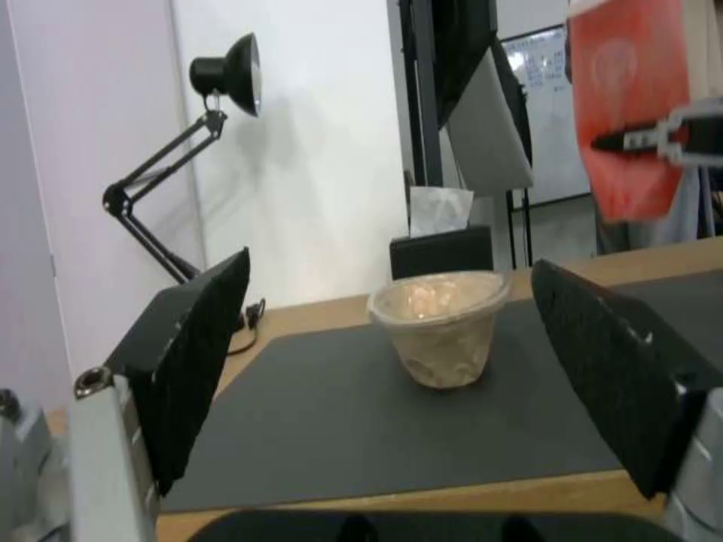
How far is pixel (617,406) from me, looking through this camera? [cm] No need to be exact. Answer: 9 cm
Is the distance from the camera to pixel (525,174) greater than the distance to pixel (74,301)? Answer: yes
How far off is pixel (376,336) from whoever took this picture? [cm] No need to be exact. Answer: 56 cm
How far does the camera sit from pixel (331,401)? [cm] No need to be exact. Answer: 39 cm
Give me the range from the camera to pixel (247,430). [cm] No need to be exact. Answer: 36 cm
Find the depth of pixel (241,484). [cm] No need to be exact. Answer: 28 cm
